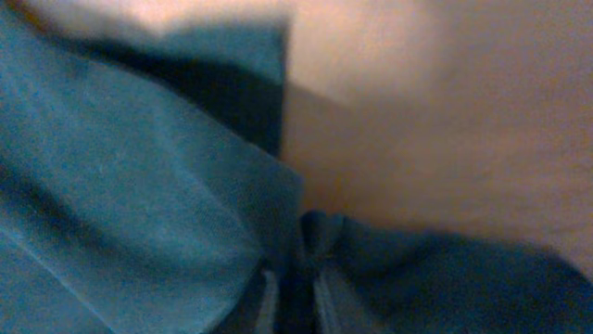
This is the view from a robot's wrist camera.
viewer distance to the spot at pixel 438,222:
12.4 cm
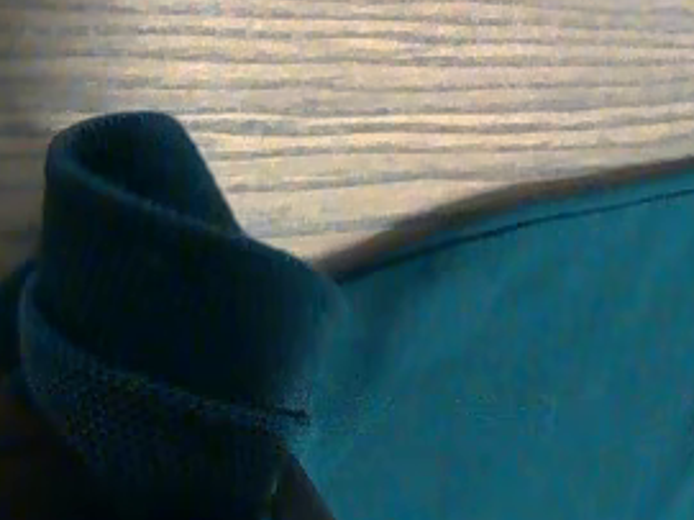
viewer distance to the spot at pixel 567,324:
28.0 cm
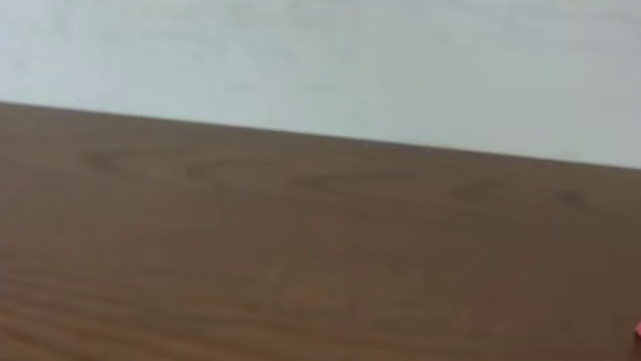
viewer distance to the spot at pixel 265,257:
44.0 cm
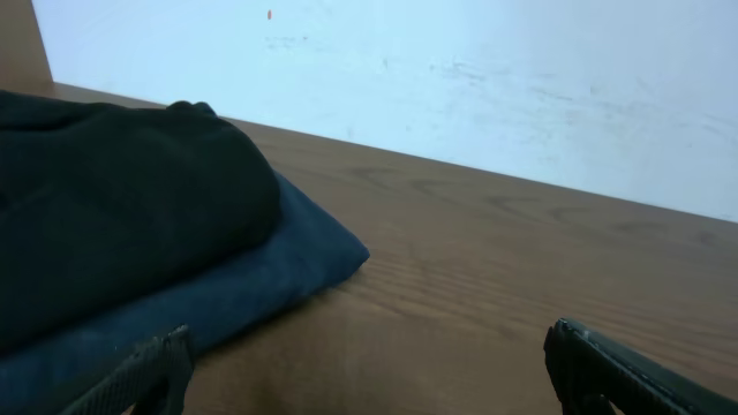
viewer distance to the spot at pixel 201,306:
21.8 cm
